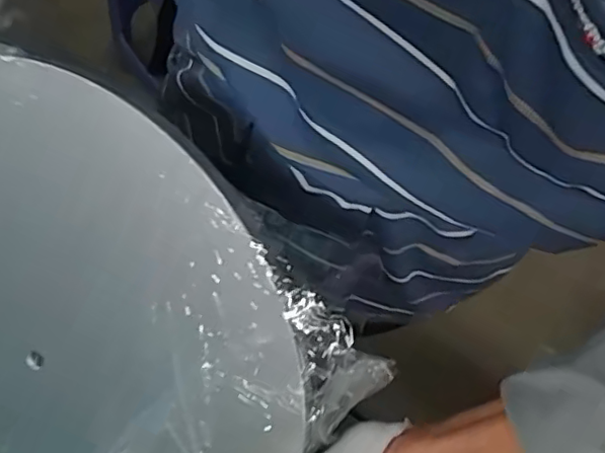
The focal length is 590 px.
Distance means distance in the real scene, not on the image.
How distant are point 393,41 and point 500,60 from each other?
6.0 centimetres

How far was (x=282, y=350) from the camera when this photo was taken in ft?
0.901

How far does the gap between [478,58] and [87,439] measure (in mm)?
289

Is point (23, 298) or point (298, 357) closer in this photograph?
point (298, 357)

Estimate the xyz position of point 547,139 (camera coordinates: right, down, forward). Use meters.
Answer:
(0.088, -0.030, 0.230)

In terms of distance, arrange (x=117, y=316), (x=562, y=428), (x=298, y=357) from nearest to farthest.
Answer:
1. (x=562, y=428)
2. (x=298, y=357)
3. (x=117, y=316)

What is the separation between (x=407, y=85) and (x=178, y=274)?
0.139 m

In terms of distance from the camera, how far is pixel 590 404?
0.241m

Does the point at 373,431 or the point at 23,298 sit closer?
the point at 373,431

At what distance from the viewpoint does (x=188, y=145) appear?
27.1 centimetres

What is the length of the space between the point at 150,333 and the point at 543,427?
0.188 metres

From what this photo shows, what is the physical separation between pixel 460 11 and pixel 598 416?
0.529 feet

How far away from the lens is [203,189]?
0.270 meters

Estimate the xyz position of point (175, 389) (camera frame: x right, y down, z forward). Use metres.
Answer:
(-0.068, 0.087, 0.303)

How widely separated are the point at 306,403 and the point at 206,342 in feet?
0.189

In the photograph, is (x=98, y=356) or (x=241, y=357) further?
(x=98, y=356)

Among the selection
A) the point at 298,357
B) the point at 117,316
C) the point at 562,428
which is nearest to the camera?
the point at 562,428

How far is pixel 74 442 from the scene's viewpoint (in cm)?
34.0

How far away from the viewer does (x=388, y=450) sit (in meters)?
0.272

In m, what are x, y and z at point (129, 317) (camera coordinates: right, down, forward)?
(-0.093, 0.049, 0.305)

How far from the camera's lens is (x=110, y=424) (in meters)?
0.327

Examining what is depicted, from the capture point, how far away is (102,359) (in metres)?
0.320

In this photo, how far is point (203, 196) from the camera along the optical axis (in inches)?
10.67
